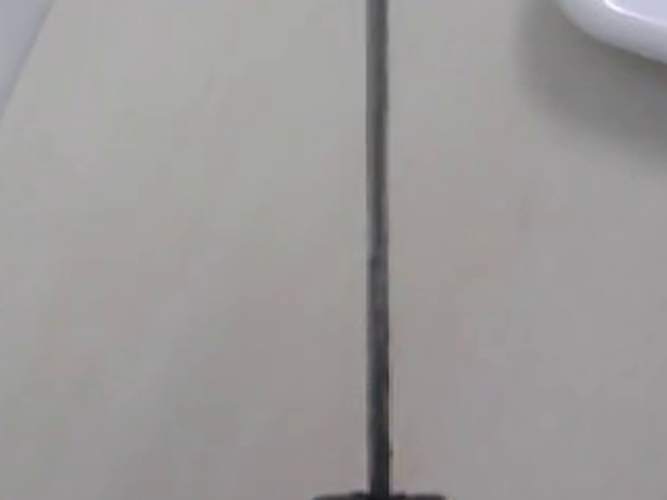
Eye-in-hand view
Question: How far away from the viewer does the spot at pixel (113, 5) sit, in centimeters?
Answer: 35.3

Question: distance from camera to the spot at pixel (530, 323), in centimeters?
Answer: 22.8

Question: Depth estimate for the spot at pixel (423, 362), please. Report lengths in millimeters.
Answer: 242

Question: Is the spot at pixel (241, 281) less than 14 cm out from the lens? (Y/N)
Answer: N

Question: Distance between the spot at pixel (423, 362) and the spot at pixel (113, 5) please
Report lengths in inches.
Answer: 7.2

